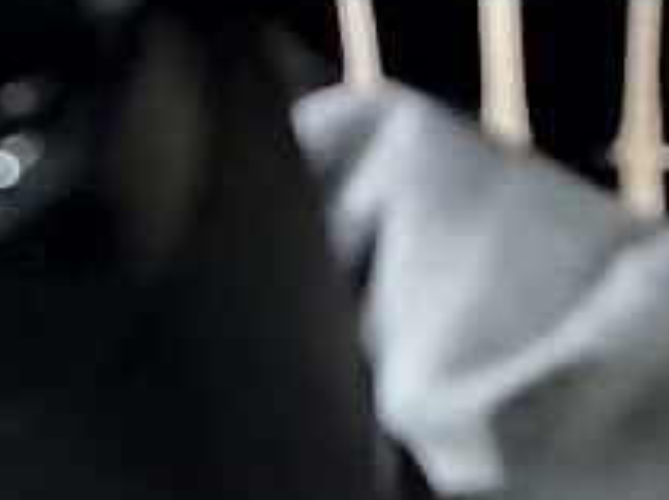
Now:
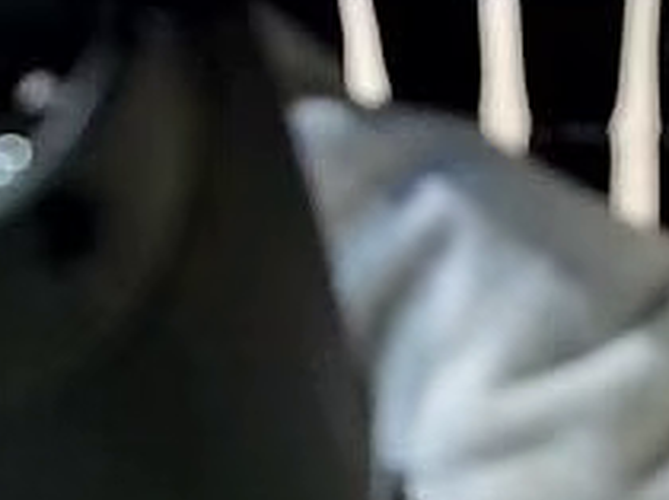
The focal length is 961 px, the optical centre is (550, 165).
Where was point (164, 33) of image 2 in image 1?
on the gripper
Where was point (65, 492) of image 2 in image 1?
on the gripper
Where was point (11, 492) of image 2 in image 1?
on the gripper
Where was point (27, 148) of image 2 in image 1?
on the gripper
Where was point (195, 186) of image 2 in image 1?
on the gripper
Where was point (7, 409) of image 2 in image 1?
on the gripper
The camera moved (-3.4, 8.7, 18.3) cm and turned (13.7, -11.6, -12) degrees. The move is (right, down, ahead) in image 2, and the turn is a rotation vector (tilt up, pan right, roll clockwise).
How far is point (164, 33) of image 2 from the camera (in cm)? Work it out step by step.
Match in image 1: it moves with the camera, so can't triangulate
Estimated depth ≈ 6.4 cm
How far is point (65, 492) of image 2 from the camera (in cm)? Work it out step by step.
Match in image 1: it moves with the camera, so can't triangulate
Estimated depth ≈ 6.8 cm
